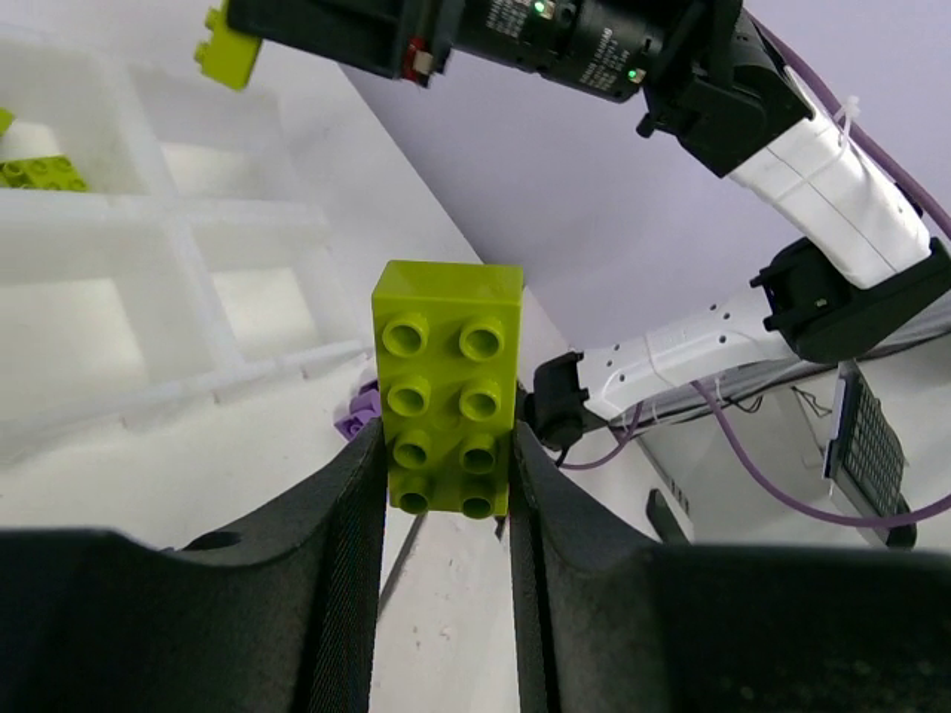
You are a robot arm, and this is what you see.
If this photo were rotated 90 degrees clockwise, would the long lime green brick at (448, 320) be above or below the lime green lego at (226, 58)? below
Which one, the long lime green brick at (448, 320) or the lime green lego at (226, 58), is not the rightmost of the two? the lime green lego
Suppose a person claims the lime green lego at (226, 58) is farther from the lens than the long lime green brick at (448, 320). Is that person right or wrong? right
